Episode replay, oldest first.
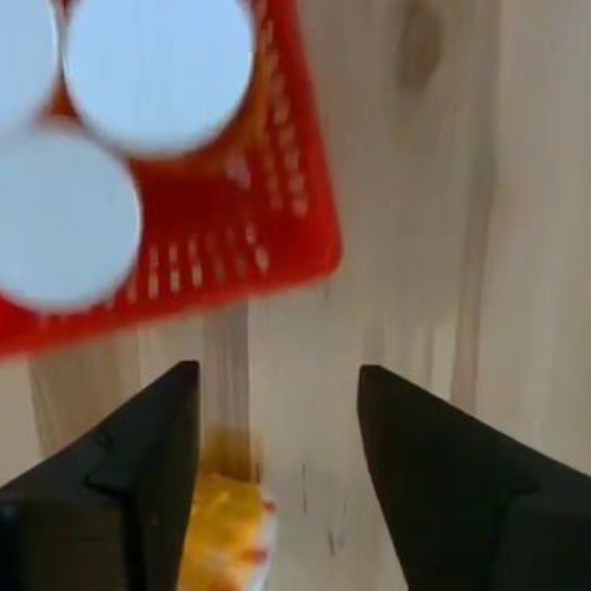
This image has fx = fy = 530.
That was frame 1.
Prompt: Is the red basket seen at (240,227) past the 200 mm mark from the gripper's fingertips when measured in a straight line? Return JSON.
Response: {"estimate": false}

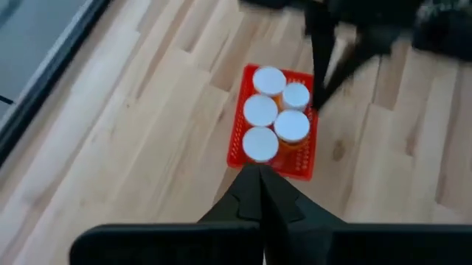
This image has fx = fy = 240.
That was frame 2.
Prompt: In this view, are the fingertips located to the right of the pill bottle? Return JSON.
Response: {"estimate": false}

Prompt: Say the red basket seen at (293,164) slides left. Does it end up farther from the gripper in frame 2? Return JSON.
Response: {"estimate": false}

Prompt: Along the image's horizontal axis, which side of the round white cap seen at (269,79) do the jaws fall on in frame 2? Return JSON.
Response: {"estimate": "left"}

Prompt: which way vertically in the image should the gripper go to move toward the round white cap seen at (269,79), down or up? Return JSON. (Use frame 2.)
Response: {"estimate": "up"}

